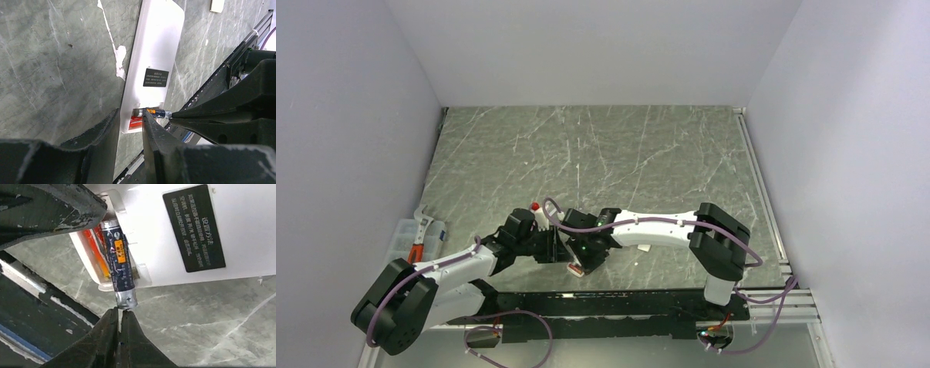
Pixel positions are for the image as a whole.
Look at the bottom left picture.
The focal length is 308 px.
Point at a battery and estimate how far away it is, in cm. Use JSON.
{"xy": [119, 260], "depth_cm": 13.4}
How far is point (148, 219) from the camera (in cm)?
12.4
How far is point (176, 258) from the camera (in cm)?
13.1
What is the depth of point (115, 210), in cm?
12.7
